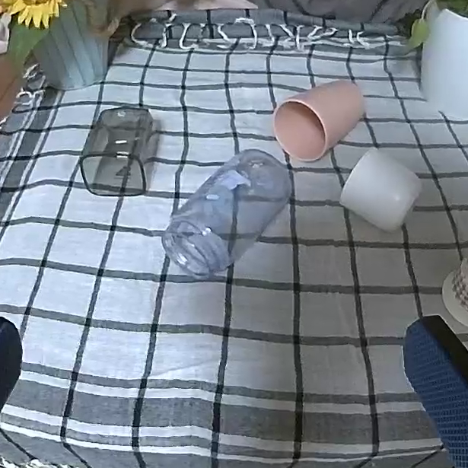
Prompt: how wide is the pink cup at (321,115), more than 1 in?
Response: Yes

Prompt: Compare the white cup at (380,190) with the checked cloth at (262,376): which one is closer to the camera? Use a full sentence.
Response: Between the checked cloth at (262,376) and the white cup at (380,190), the nearer to the camera turns out to be the checked cloth.

